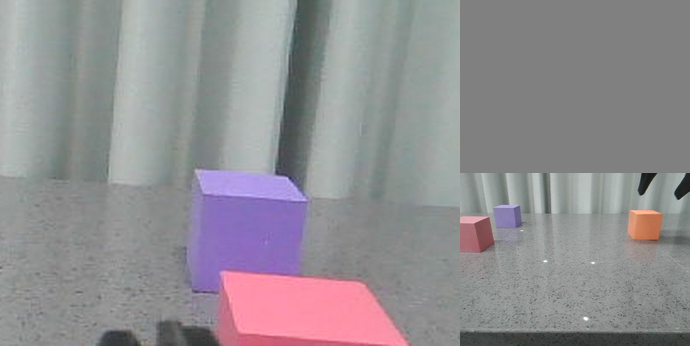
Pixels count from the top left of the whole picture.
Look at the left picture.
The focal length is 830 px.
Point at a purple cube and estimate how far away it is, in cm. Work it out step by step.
Location: (245, 230)
Edge pixels: (190, 229), (302, 239)
Size in the image = √((302 − 190)² + (239 − 229)²) = 112 px
Physical size ≈ 6.5 cm
Depth = focal length × physical size / size in the image = 830 × 6.5 / 112 = 48.2 cm
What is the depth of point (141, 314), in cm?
44.7
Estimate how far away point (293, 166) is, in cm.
75.9
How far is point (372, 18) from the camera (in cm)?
71.2
